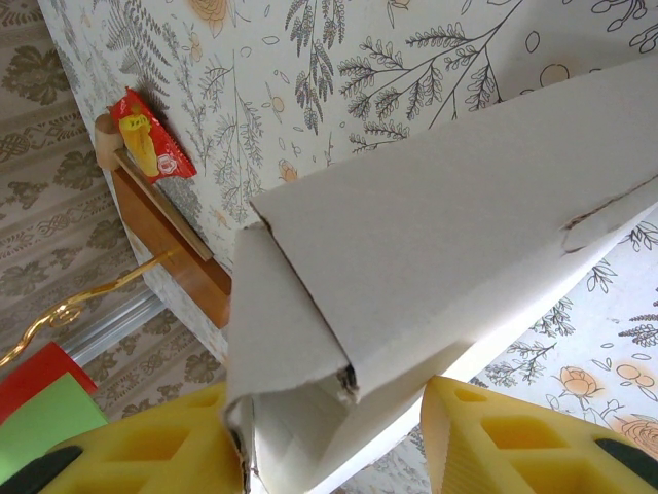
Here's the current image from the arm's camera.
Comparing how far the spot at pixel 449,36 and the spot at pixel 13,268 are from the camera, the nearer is the spot at pixel 449,36.
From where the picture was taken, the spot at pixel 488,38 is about 13.9 centimeters away.
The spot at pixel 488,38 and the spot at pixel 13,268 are 68.1 centimeters apart.
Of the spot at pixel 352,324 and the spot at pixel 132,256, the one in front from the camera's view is the spot at pixel 352,324.
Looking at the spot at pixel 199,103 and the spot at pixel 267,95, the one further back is the spot at pixel 199,103.
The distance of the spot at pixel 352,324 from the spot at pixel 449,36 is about 12.9 centimeters.
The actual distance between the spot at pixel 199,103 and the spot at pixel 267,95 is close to 8.2 centimeters.
